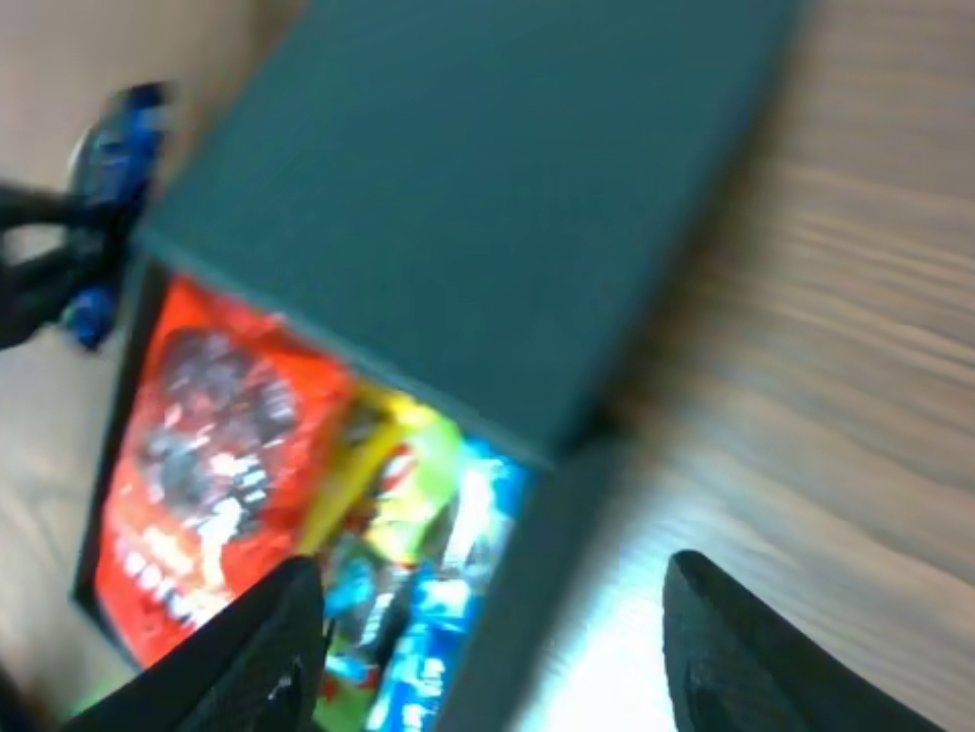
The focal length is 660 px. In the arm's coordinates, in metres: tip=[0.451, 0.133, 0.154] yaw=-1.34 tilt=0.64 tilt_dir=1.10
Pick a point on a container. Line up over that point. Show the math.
Container: at (490, 184)
Where the gripper would land: (711, 448)
Gap right in the picture ~ -0.064 m
Gap up in the picture ~ 0.091 m
Picture right, in the arm's axes = (cos(yaw), sin(yaw)) = (cos(-1.34), sin(-1.34)) = (0.229, -0.973)
Picture up, in the arm's axes = (-sin(yaw), cos(yaw)) = (0.973, 0.229)
Move = gap right * picture right + gap up * picture up = -0.064 * (0.229, -0.973) + 0.091 * (0.973, 0.229) = (0.074, 0.083) m
Goal = tip + move = (0.451, 0.133) + (0.074, 0.083) = (0.525, 0.216) m
Length of the move = sqrt(0.074**2 + 0.083**2) = 0.111 m
Already lined up (within 0.02 m)? 0.111 >= 0.02, so no
